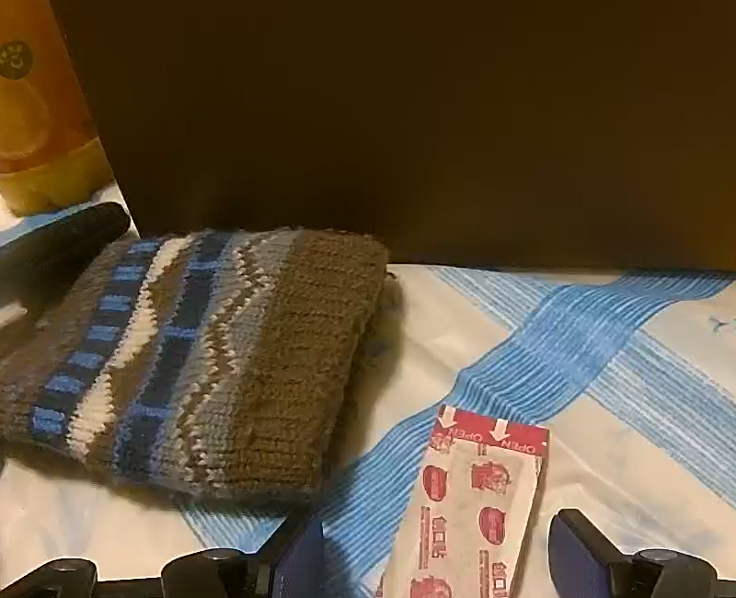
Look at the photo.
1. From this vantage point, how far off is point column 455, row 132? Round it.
0.19 meters
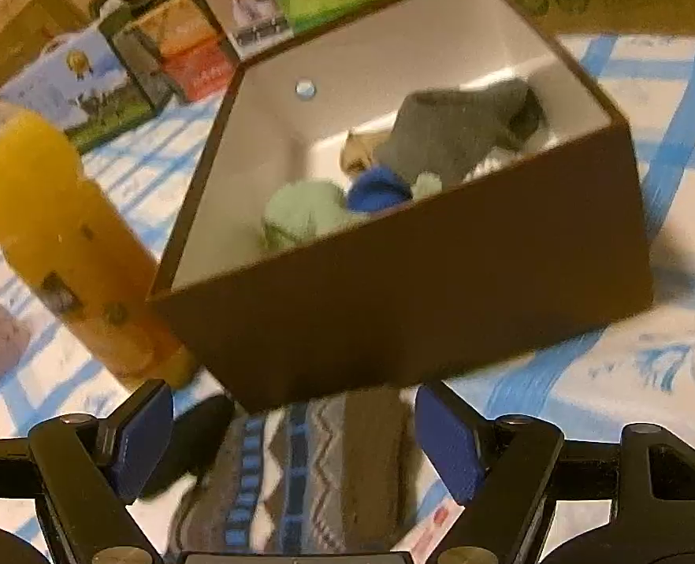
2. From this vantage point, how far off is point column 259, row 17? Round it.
0.75 meters
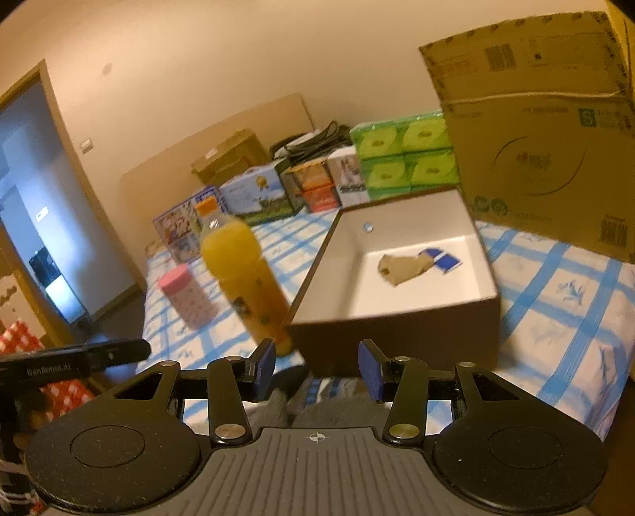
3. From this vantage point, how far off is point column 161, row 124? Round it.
1.52 meters
